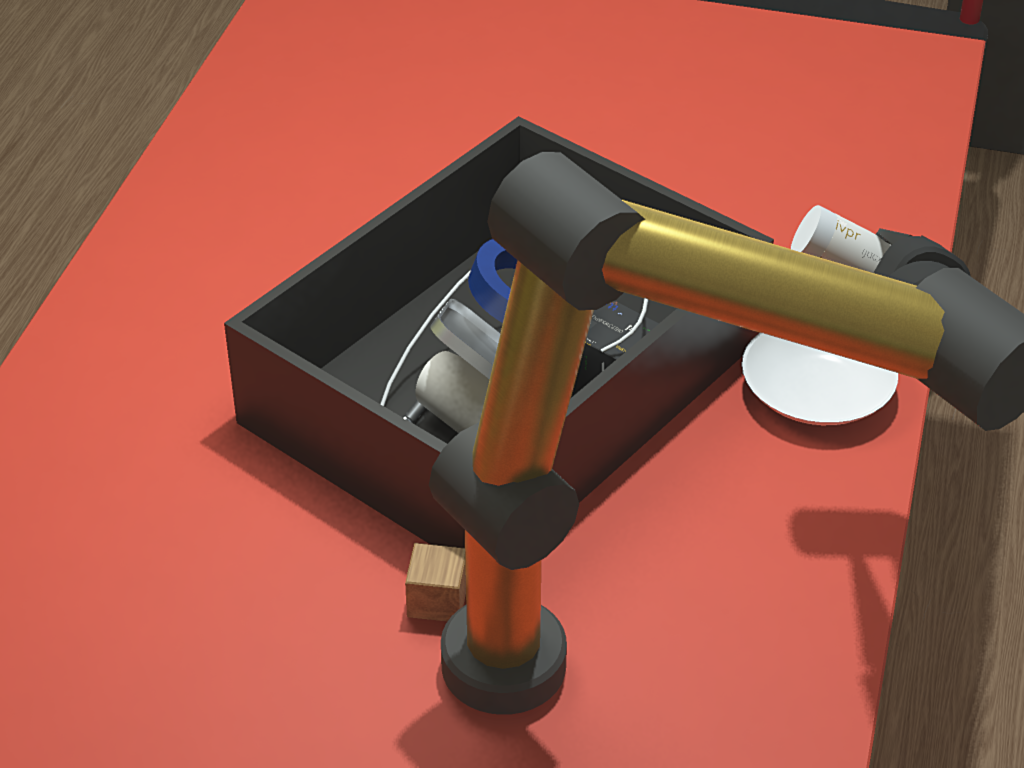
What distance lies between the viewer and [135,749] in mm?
1546

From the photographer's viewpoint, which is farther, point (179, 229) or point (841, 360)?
point (179, 229)

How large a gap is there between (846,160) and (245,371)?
0.719m

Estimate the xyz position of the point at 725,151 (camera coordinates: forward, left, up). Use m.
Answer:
(2.118, -0.225, 0.245)

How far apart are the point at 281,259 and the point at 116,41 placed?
1807mm

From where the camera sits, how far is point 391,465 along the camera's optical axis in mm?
1676

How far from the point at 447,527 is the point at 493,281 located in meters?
0.229

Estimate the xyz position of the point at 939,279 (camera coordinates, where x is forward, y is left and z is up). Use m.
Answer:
(1.318, -0.281, 0.069)

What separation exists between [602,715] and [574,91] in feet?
2.804

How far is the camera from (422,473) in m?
1.651

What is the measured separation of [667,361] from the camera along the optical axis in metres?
1.754

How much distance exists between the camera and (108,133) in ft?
11.287

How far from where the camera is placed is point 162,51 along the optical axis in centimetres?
362.6

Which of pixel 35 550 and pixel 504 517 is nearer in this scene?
pixel 504 517

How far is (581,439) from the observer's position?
1688 mm

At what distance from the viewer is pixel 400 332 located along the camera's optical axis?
1.900 m

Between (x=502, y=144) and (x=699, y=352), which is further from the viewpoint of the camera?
(x=502, y=144)
